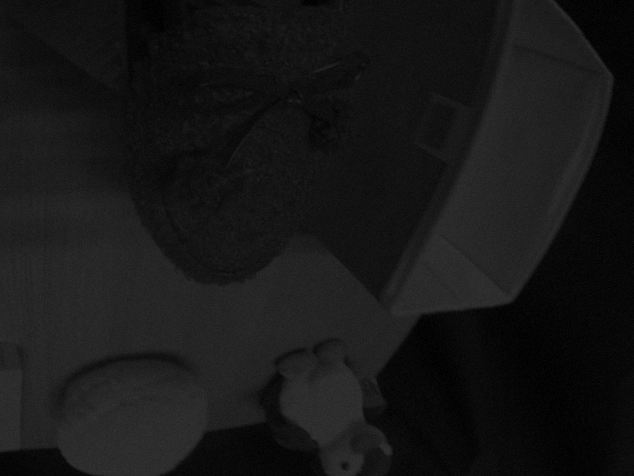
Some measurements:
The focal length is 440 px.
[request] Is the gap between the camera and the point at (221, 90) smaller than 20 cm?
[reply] yes
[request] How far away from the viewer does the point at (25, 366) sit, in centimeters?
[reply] 34.0 cm, roughly.
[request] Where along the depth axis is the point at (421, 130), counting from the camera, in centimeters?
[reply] 25.6 cm, roughly.
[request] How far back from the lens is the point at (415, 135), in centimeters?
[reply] Around 26.0 cm.
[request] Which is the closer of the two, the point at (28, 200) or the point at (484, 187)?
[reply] That would be the point at (28, 200).
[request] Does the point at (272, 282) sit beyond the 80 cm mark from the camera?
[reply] no
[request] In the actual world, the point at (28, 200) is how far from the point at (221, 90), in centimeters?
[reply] I'd say 24.3 cm.
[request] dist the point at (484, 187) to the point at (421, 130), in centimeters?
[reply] Roughly 20.0 cm.
